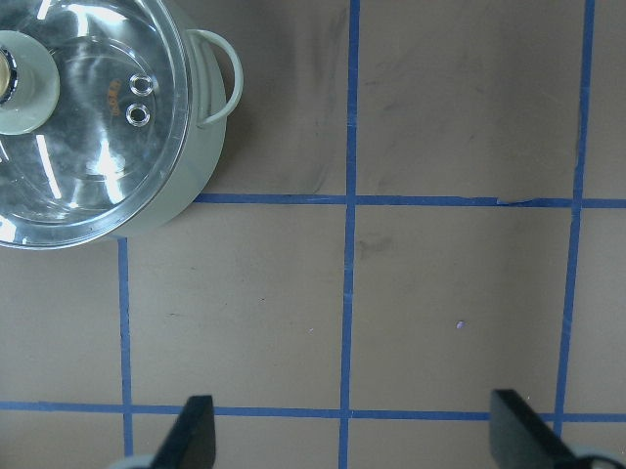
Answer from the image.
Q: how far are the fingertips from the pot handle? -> 293 millimeters
